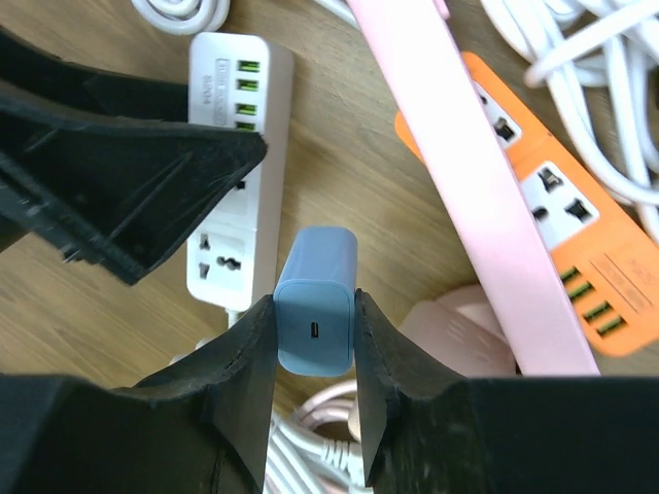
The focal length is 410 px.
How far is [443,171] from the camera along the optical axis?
0.152 m

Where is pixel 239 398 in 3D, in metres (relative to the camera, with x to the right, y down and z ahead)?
(-0.017, 0.028, 0.077)

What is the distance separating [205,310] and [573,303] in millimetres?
240

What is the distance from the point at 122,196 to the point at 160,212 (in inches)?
0.65

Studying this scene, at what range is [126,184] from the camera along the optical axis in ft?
0.520

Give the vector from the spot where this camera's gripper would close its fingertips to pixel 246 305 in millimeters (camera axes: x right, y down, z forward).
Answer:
(-47, 15, 104)

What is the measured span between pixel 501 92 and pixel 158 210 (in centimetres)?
15.7

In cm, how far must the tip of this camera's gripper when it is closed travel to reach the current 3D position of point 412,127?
7.5

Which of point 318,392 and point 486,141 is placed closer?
point 486,141

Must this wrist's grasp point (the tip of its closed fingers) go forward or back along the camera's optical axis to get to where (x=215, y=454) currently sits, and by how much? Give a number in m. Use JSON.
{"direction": "back", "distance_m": 0.085}

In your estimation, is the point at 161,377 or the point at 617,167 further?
the point at 617,167

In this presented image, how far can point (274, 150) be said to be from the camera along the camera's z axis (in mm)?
236

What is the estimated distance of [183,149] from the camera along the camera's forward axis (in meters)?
0.166

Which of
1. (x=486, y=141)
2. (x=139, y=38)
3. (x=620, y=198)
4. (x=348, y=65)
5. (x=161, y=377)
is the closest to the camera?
(x=161, y=377)

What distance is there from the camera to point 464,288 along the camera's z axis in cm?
23.5

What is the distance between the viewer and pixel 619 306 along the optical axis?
0.184 metres

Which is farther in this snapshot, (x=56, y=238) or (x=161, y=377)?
(x=56, y=238)

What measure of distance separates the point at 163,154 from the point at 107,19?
0.176 m

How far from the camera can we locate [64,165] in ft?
0.470

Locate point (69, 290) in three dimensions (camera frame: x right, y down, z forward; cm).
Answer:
(-23.0, 3.6, 35.4)

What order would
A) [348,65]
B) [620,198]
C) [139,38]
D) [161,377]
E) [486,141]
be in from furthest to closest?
[139,38] → [348,65] → [620,198] → [486,141] → [161,377]

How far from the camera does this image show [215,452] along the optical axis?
65 mm

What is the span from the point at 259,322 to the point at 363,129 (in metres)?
0.152

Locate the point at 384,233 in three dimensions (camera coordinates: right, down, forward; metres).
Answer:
(0.032, -0.010, 0.243)

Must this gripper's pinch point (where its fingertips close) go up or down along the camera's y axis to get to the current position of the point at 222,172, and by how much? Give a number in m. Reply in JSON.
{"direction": "up", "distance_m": 0.054}

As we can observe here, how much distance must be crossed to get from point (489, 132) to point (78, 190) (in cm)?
15.0

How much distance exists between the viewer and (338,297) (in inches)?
5.17
